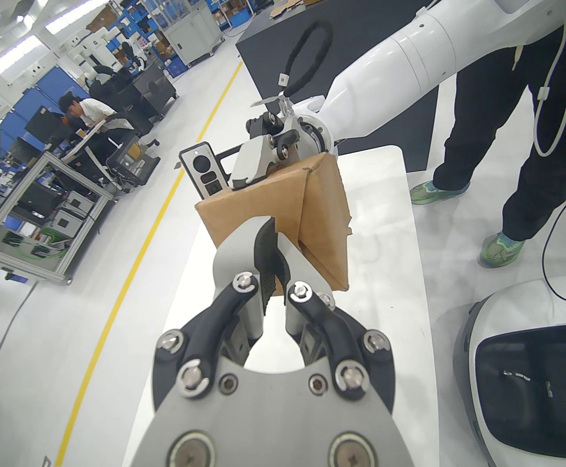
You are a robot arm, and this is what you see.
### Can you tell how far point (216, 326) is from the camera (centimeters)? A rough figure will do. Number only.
7

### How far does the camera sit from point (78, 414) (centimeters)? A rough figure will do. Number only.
136

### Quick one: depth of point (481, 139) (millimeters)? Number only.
701

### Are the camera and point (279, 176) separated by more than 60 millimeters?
yes

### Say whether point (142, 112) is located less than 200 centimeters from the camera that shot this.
no

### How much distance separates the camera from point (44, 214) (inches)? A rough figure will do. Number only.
95

